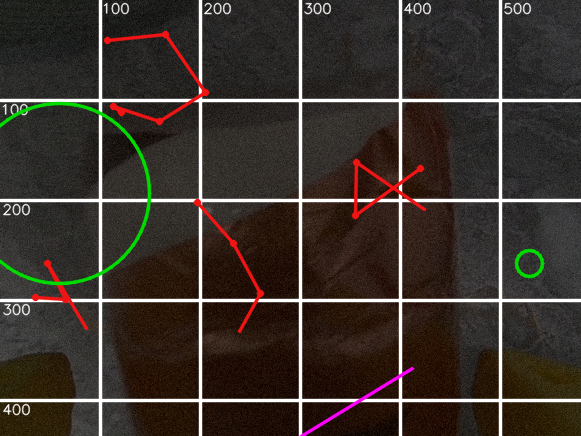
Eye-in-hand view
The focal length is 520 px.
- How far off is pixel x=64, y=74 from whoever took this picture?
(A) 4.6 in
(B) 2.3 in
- (A) 4.6 in
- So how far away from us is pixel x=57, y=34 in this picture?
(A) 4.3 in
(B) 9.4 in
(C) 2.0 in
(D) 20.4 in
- (A) 4.3 in
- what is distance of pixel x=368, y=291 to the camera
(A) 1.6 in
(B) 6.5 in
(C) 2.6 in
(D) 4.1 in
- (C) 2.6 in
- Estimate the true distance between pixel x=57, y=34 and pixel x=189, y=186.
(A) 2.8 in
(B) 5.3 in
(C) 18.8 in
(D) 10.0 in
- (A) 2.8 in
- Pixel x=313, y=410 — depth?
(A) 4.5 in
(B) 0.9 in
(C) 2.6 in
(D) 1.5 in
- (C) 2.6 in
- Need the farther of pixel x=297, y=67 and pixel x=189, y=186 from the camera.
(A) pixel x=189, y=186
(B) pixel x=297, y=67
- (B) pixel x=297, y=67
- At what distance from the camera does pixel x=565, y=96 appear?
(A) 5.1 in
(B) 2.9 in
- (A) 5.1 in
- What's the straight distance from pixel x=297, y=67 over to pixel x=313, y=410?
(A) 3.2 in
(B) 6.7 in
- (A) 3.2 in
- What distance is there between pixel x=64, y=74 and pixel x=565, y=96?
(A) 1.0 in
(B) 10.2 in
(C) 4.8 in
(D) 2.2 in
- (C) 4.8 in
